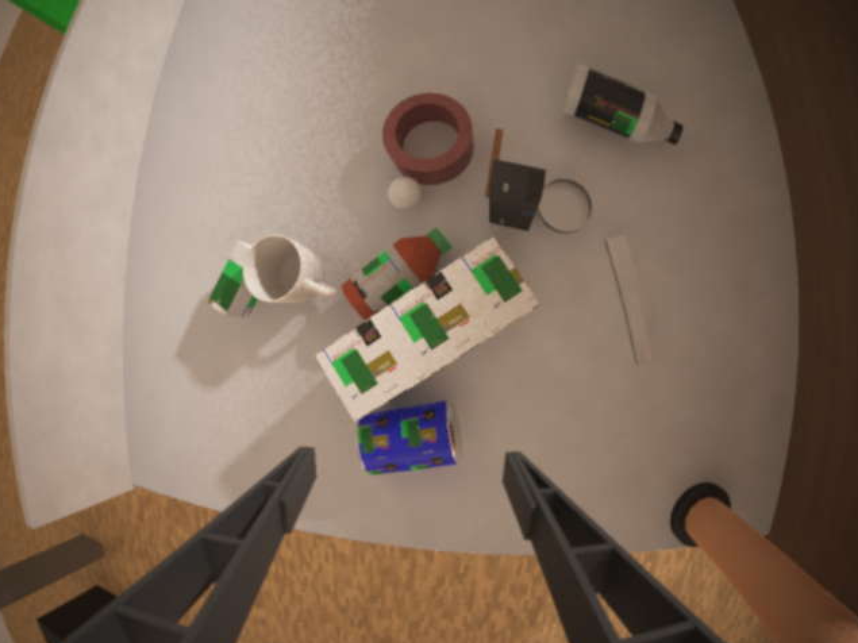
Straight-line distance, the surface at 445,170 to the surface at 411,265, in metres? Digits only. 0.122
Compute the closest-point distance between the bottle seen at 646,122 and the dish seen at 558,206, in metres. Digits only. 0.082
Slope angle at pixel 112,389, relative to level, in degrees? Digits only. 90
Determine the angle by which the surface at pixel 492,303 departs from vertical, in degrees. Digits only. 90
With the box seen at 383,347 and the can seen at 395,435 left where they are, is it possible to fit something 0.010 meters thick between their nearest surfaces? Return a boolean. false
